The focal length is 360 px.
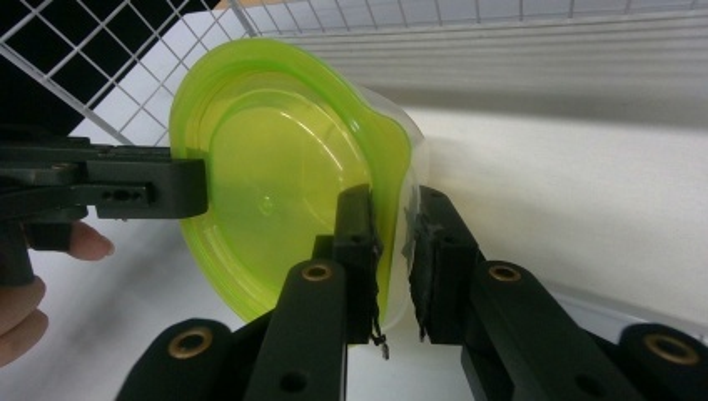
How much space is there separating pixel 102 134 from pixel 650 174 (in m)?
0.451

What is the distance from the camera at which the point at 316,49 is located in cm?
28.2

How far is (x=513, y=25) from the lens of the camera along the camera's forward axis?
0.214m

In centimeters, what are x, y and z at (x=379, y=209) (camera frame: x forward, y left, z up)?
(9.6, -0.7, -0.3)

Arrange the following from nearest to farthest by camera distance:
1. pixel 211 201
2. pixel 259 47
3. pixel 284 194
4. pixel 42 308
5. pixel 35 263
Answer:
pixel 259 47
pixel 284 194
pixel 211 201
pixel 42 308
pixel 35 263

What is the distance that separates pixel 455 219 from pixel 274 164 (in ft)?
0.220

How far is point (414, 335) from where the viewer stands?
0.155 m

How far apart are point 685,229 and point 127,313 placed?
282mm

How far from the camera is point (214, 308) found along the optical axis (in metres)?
0.202

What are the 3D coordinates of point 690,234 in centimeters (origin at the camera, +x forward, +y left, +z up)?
(12.5, -11.7, -1.2)

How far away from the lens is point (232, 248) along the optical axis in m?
0.160

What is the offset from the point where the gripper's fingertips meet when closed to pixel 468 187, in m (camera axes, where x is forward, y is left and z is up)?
(0.055, -0.044, 0.012)

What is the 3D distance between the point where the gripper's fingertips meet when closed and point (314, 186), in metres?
0.024

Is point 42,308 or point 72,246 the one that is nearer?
point 72,246

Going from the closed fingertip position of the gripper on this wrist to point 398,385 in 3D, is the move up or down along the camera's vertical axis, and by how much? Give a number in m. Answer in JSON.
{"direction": "down", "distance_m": 0.068}

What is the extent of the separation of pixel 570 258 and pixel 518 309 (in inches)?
3.61

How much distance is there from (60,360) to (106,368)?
4.3 cm

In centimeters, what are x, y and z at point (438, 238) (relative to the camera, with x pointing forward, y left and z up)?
(7.7, -1.8, -0.8)

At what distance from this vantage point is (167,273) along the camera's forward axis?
0.759 ft

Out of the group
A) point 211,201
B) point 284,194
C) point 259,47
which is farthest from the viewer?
point 211,201

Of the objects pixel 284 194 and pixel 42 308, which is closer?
pixel 284 194

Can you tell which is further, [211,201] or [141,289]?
[141,289]

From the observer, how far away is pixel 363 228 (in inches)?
3.17

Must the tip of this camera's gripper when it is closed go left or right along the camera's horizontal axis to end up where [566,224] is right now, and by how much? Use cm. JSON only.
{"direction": "right", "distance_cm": 7.5}

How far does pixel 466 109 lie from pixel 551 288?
101 millimetres

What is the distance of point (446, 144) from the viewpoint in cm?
18.5

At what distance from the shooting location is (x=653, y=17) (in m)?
0.180
